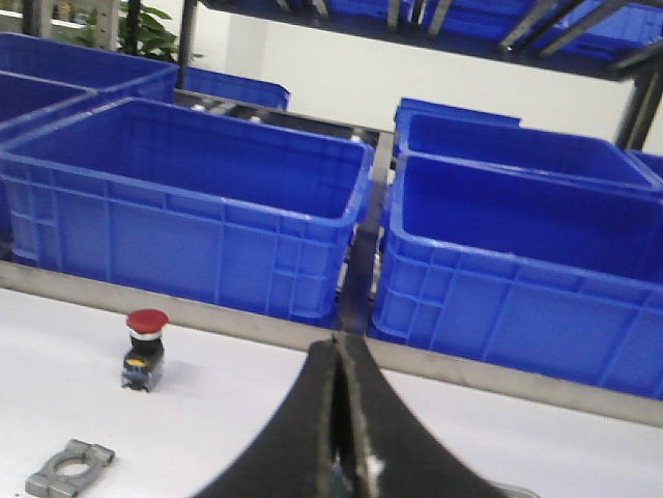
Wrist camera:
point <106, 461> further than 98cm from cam Nope
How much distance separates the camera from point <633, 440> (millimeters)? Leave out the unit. 574
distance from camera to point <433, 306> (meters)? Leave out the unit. 0.593
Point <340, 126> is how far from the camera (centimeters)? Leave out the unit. 151.7
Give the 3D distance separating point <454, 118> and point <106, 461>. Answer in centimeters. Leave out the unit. 95.4
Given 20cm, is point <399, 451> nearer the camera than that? Yep
